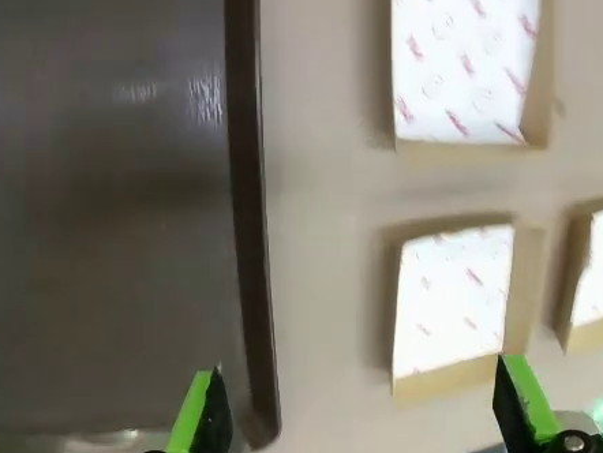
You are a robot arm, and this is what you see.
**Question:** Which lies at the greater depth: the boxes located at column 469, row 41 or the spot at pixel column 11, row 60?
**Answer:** That would be the boxes located at column 469, row 41.

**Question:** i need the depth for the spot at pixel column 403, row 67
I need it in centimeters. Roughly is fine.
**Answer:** The spot at pixel column 403, row 67 sits about 32 cm away.

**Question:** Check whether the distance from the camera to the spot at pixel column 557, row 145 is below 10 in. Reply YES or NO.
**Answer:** NO

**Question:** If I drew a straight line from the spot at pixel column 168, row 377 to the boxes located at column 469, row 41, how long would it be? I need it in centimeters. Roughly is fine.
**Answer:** approx 33 cm

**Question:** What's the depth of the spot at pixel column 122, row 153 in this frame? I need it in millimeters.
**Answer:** It's 296 mm away.

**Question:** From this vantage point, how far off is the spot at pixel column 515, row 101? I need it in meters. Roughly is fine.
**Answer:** Maybe 0.35 m.

